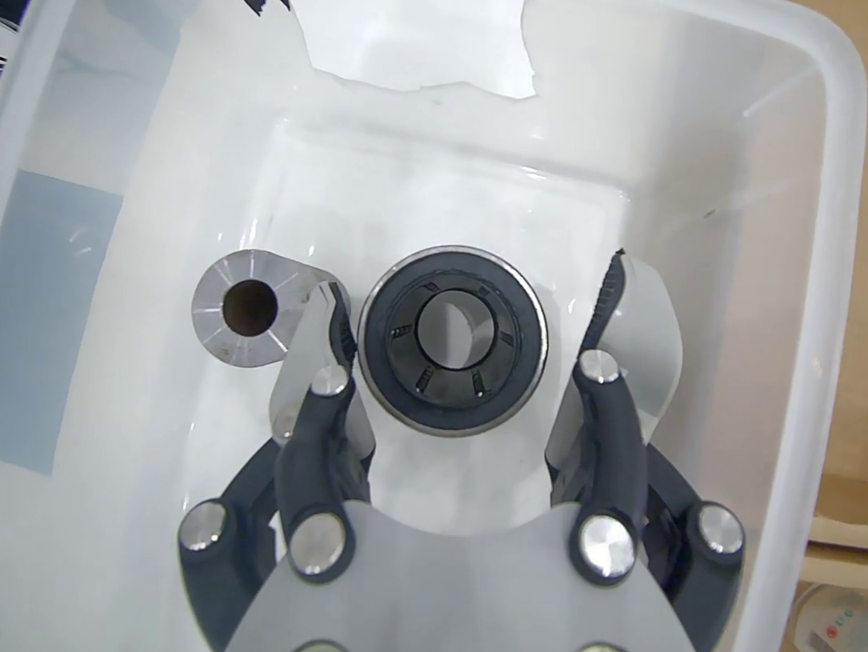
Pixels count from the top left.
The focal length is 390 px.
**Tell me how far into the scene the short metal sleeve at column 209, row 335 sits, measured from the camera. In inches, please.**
4.7 in.

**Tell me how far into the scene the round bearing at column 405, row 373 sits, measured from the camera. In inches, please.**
4.1 in.

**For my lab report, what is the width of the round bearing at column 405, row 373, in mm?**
50 mm.

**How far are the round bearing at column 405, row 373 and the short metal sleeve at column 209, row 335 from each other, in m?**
0.068 m.

